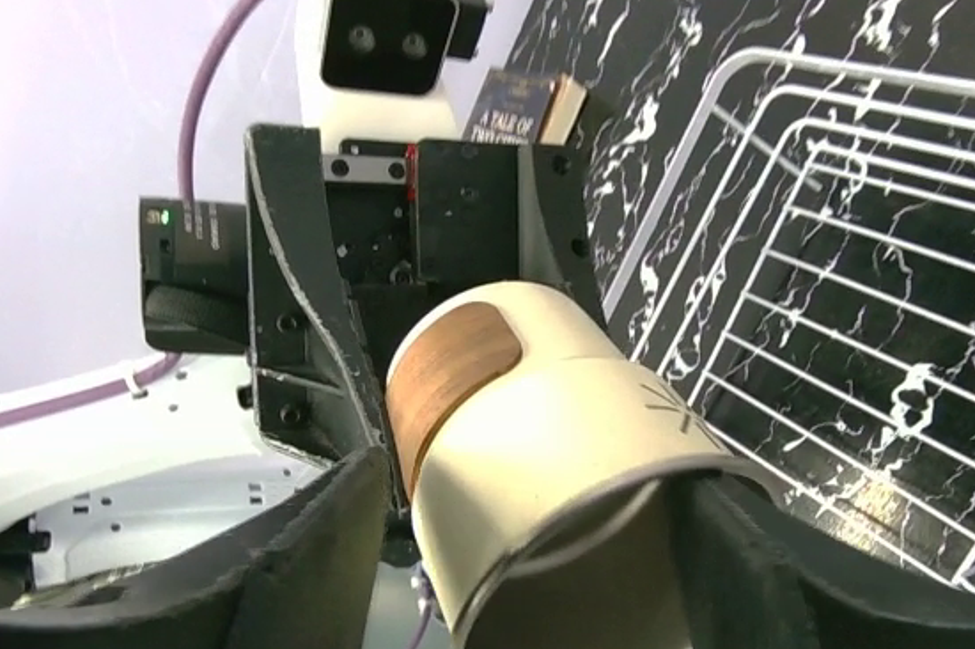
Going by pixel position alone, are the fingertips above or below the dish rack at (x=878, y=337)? below
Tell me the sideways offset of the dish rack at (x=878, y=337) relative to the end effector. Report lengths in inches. right: 8.3 inches
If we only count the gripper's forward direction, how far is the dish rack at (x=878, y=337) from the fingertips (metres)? 0.199 metres
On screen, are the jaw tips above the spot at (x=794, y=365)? no
